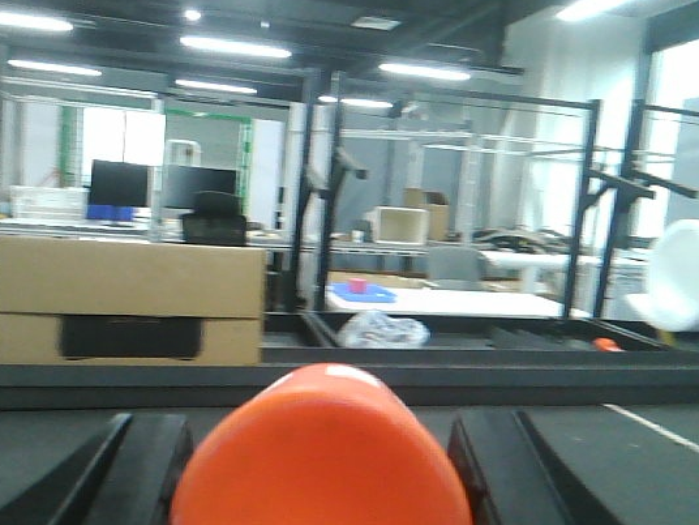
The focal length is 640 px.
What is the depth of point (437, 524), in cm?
8.8
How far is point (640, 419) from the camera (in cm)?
127.0
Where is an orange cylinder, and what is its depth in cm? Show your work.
Pixel: (322, 496)
Edge pixels: (176, 487), (463, 487)
Apparent size = 463 − 176 = 287 px
Physical size ≈ 4.1 cm
Distance from the camera = focal length × physical size ÷ apparent size = 640 × 4.1 ÷ 287 = 9.1 cm
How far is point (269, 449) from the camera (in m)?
0.092
